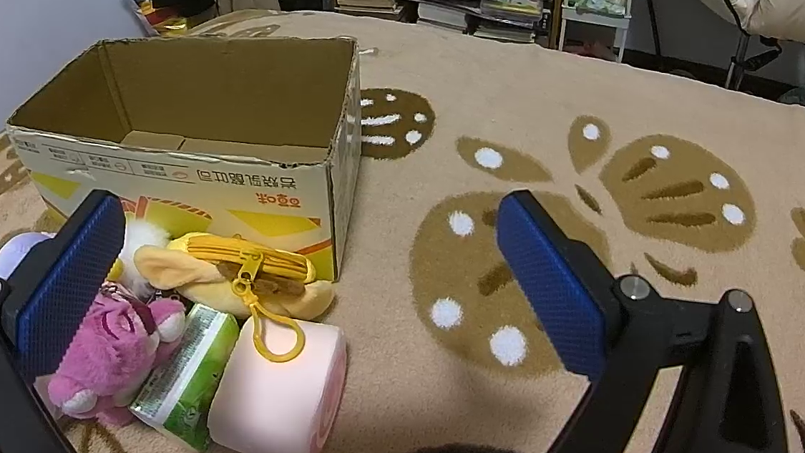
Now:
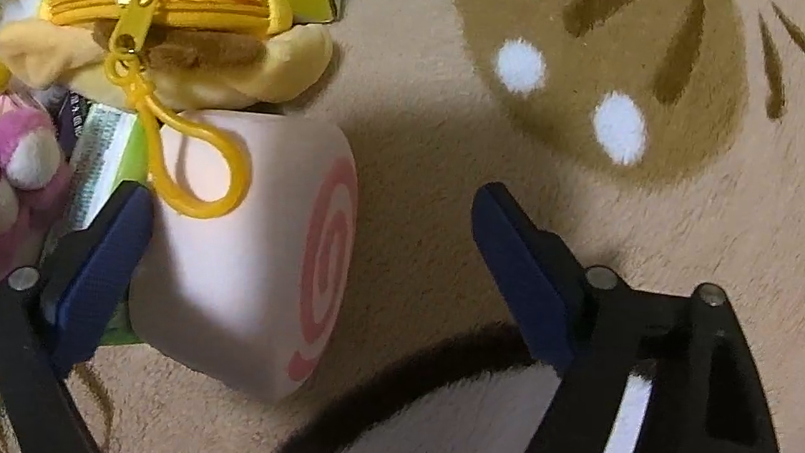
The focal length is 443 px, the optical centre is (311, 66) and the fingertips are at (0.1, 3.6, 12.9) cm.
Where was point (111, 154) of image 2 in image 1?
[209, 332]
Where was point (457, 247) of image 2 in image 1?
[401, 409]
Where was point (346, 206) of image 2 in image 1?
[342, 373]
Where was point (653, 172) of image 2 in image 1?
[531, 368]
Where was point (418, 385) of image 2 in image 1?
out of view
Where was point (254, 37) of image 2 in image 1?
[300, 283]
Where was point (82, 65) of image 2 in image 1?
[204, 281]
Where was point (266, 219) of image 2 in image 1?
[312, 364]
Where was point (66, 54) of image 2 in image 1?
[198, 274]
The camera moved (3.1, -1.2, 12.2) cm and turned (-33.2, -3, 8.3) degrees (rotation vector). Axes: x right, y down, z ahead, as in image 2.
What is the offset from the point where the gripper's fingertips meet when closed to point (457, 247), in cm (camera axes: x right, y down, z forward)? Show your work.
Same point in image 1: (401, 409)
Lens distortion: too large to triangulate
Depth by eye ≈ 13.1 cm
Right of the camera ≈ 4.8 cm
Down from the camera ≈ 6.0 cm
Offset = (right, down, depth) − fingertips = (4.8, 6.0, 13.1) − (0.1, 3.6, 12.9) = (4.7, 2.4, 0.2) cm
Would closing now pinch that exact spot? no
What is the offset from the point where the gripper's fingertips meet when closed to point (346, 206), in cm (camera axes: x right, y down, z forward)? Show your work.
Same point in image 1: (342, 373)
Lens distortion: too large to triangulate
Depth by eye ≈ 11.9 cm
Right of the camera ≈ 1.0 cm
Down from the camera ≈ 3.9 cm
Offset = (right, down, depth) − fingertips = (1.0, 3.9, 11.9) − (0.1, 3.6, 12.9) = (0.9, 0.3, -1.0) cm
Would closing now pinch that exact spot? yes
